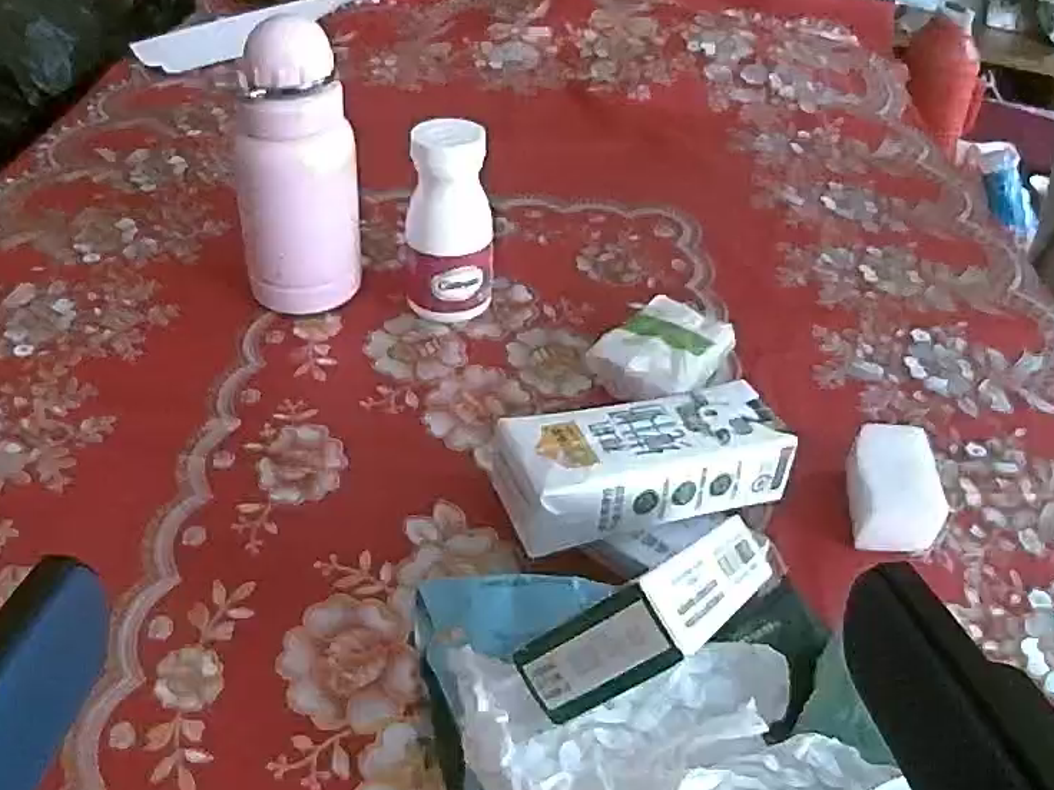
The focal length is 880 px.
1. Moving the white pill bottle toward the white milk carton at 640,465: is that a move to the left or to the right in this view?
right
2. Is the white pill bottle too wide for the fingers, given they open to 1 inch?
Yes
3. Measured against the white milk carton at 640,465, does the pink flask sit left or right in the frame?
left
4. To place the green-and-white carton at 648,608 at the white pill bottle, which direction across the image would it travel, left or right?
left
5. vertically in the picture, does the green-and-white carton at 648,608 go down or up to reach the white pill bottle?
up
6. Say whether the white pill bottle appears up or down from the white milk carton at 640,465 in the image.
up
7. If someone dragged the white pill bottle to the green-and-white carton at 648,608, would that drag bring the object closer to the camera or farther from it?
closer
